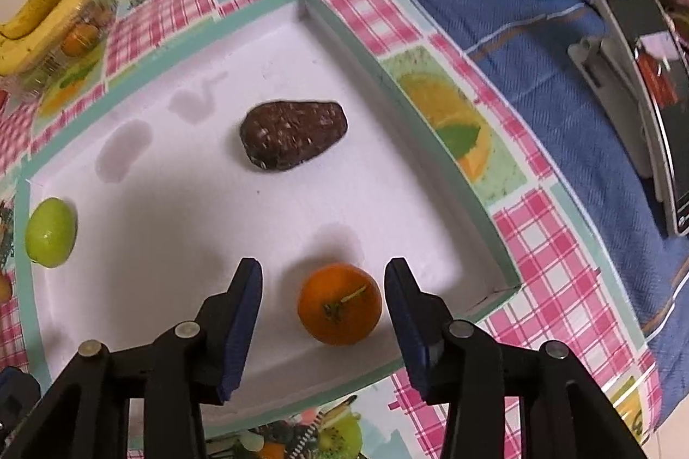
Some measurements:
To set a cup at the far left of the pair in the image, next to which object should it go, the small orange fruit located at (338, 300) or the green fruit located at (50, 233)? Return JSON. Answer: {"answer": "the green fruit"}
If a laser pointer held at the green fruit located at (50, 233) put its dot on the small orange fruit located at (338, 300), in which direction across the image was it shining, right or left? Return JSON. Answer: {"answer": "right"}
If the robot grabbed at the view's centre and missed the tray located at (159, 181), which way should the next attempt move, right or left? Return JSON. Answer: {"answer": "left"}
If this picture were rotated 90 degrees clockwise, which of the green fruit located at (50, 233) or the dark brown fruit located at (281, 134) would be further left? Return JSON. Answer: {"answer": "the green fruit"}
